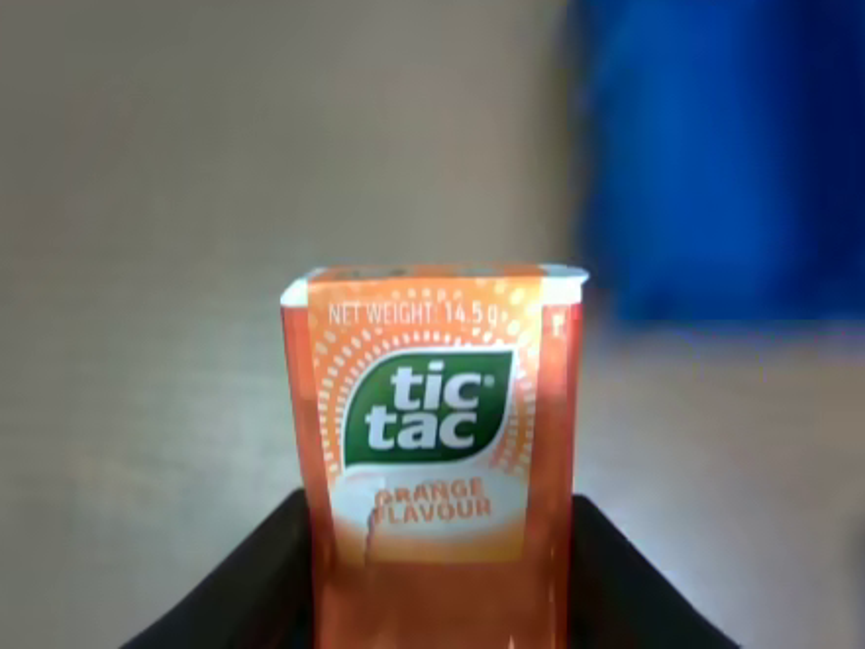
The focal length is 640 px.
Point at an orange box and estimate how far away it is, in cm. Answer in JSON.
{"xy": [432, 455], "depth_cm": 7.9}
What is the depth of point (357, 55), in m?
0.279
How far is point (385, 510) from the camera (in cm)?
8.0
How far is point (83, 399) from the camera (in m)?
0.258
